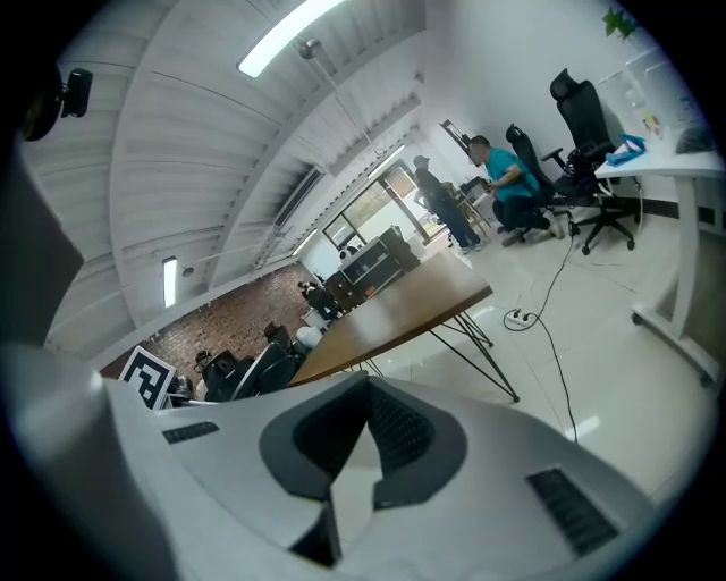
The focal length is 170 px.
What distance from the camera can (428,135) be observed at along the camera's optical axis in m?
3.062

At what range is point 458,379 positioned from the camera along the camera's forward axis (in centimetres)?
90.7

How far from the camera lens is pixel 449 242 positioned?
330.4 centimetres

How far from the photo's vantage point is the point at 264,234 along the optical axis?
10.982ft

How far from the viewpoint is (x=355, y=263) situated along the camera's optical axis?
7.753 feet

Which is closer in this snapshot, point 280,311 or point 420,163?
point 420,163

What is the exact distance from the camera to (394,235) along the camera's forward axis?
2.341 m

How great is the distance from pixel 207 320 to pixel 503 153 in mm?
4904

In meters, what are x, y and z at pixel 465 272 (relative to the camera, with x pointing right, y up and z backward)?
(0.308, 0.045, -0.482)

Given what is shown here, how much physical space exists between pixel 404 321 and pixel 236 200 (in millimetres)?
2727

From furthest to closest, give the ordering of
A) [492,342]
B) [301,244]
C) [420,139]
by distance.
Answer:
[301,244]
[420,139]
[492,342]

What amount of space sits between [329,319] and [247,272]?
2.407m

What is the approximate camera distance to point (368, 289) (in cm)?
238.5

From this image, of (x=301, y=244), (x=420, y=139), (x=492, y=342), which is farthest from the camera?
(x=301, y=244)

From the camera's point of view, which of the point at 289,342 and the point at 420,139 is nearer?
the point at 289,342

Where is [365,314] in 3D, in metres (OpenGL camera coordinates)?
(0.001, -0.140, -0.863)

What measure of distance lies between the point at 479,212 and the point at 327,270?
3912mm

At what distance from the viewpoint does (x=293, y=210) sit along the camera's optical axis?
279.5 cm

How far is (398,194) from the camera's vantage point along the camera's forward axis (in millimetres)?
4379

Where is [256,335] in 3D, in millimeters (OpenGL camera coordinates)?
(-2334, -1028, -3245)

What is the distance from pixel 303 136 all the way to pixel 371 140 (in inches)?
58.24

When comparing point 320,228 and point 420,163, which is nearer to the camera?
point 420,163

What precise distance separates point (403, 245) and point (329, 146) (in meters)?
2.101
